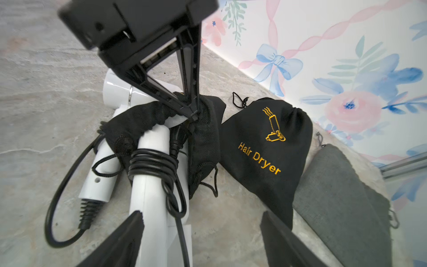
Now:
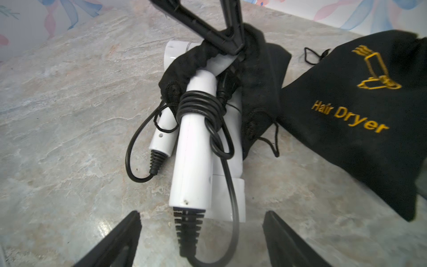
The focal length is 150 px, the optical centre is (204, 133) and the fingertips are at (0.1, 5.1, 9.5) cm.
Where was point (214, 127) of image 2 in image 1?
[170, 188]
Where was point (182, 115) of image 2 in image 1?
[137, 175]
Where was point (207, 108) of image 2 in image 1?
[163, 170]
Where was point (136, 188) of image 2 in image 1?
[56, 251]
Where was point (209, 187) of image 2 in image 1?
[166, 251]
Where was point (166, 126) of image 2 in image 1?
[105, 170]
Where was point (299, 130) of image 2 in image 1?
[230, 166]
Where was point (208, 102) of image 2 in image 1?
[165, 163]
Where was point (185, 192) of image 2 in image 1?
out of view
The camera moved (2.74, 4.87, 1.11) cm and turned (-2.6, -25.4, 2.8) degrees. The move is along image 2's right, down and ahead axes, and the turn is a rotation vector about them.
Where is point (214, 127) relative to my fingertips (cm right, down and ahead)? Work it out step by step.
Match in image 1: (170, 188)
Lens distortion: small, but non-square pixels can throw off triangulation
Estimated depth ≈ 13.7 cm
Right of the camera = (x - centre x) * depth / focal length = (214 - 204) * 13.7 / 150 = 0.9 cm
Down from the camera = (y - centre y) * depth / focal length = (127 - 133) * 13.7 / 150 = -0.5 cm
From the fingertips = (right, down, depth) - fingertips = (0.9, -0.5, 13.7) - (0.1, 5.1, 9.5) = (0.8, -5.6, 4.2) cm
Would the fingertips close on that exact spot? no
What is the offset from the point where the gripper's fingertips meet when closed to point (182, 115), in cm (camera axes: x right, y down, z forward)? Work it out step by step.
Match in image 1: (137, 175)
Lens distortion: small, but non-square pixels can throw off triangulation
Estimated depth ≈ 14.1 cm
Right of the camera = (x - centre x) * depth / focal length = (182 - 204) * 14.1 / 150 = -2.1 cm
Down from the camera = (y - centre y) * depth / focal length = (115 - 133) * 14.1 / 150 = -1.7 cm
From the fingertips = (right, down, depth) - fingertips = (-2.1, -1.7, 14.1) - (0.1, 5.1, 9.5) = (-2.2, -6.8, 4.6) cm
Would the fingertips close on that exact spot? no
